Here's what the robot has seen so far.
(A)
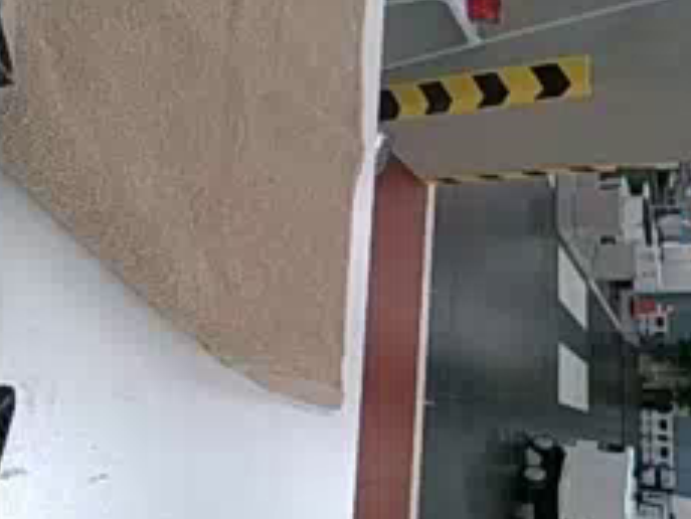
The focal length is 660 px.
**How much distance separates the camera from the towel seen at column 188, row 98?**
34 cm

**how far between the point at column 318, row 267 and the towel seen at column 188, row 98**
16 cm

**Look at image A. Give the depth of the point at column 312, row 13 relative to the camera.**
47 cm

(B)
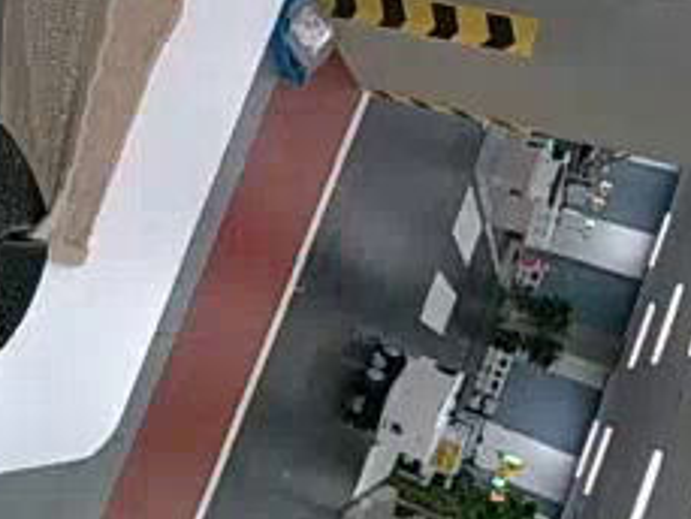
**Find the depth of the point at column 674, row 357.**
895 cm

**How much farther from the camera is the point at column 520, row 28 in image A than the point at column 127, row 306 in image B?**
157 cm

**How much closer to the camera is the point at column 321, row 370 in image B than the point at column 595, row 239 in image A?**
354 cm

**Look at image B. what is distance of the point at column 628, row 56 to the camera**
205 cm

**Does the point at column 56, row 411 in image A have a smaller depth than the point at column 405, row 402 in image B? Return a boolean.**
true

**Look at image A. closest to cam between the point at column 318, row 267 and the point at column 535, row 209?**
the point at column 318, row 267

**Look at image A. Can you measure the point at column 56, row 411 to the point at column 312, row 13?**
33 cm

